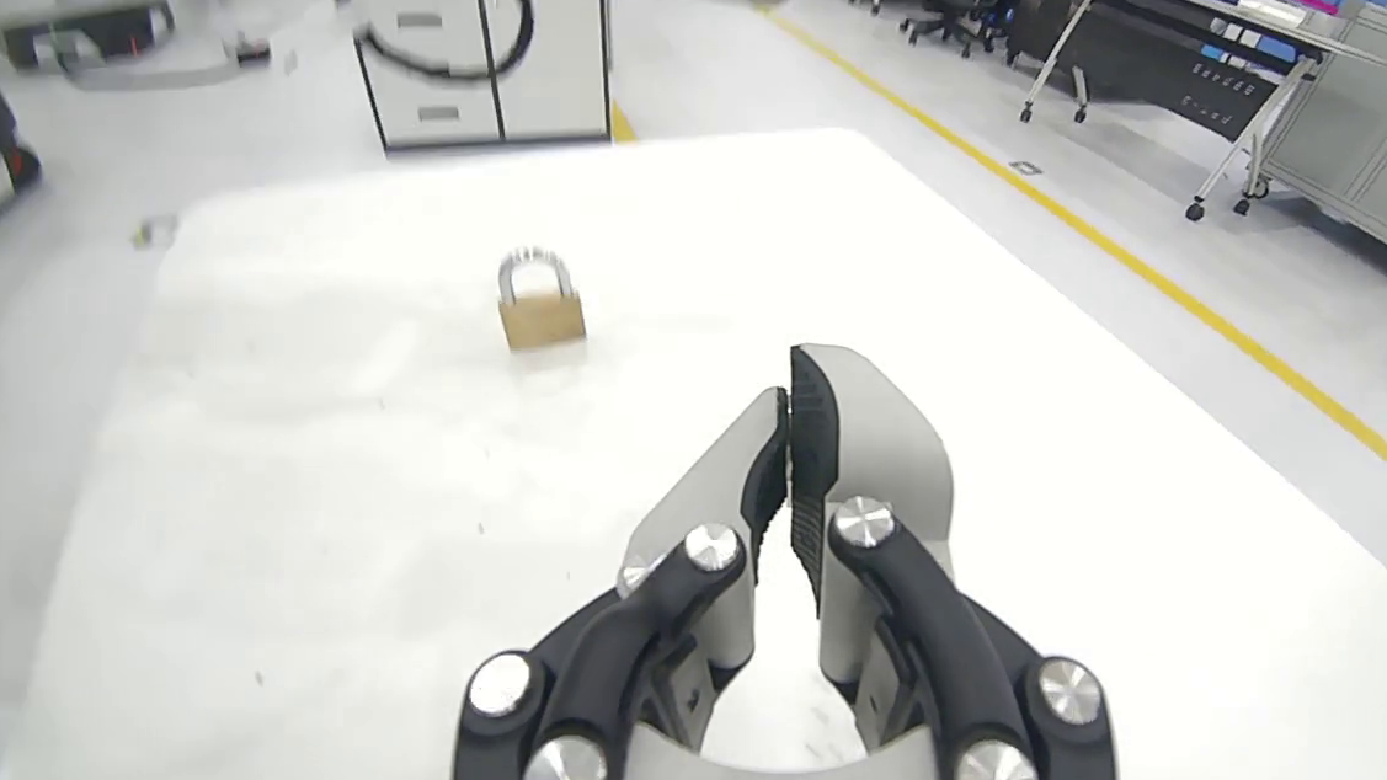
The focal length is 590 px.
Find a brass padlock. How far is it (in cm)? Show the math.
Position in the image: (535, 319)
Edge pixels: (500, 304), (573, 289)
Span in pixels = sqrt((573 - 500)**2 + (304 - 289)**2) = 75 px
Physical span ~ 4.2 cm
Distance from the camera = focal length * physical span / span in pixels = 590 * 4.2 / 75 = 33.0 cm
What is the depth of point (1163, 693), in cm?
23.1
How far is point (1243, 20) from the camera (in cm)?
210.1
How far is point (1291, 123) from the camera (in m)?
2.506
